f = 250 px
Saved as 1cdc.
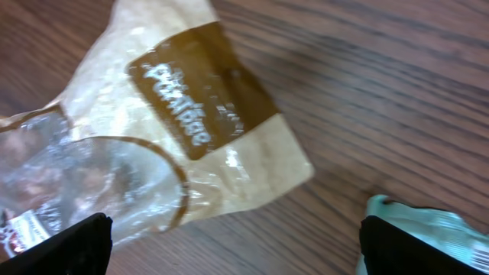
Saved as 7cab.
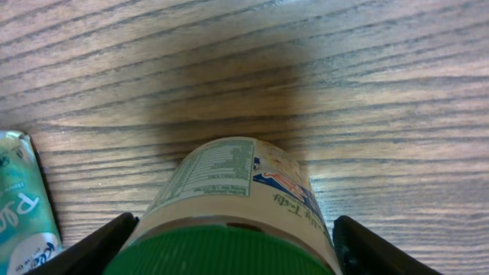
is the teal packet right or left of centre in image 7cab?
left

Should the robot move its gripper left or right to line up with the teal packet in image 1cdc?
right

